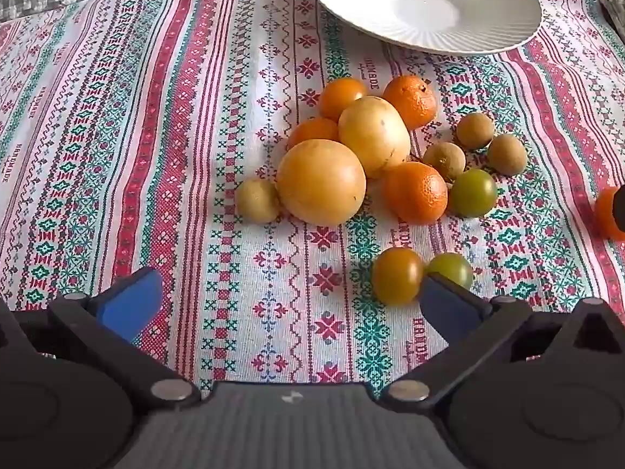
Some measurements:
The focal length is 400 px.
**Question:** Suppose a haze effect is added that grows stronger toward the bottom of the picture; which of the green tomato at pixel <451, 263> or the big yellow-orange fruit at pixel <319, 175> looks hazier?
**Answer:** the green tomato

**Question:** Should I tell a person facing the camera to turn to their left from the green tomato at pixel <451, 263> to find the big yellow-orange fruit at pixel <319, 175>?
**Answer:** no

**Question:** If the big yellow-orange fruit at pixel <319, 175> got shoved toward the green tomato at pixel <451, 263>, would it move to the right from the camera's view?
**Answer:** yes

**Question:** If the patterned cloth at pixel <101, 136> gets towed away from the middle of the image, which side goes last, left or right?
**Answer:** right

